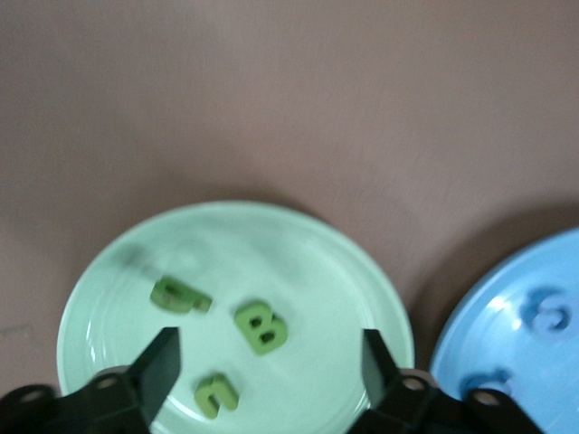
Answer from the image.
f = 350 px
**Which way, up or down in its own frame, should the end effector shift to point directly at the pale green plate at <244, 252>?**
up

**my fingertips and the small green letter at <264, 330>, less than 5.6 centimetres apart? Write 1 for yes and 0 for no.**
1

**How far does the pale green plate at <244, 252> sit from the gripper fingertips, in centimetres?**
5.9 centimetres

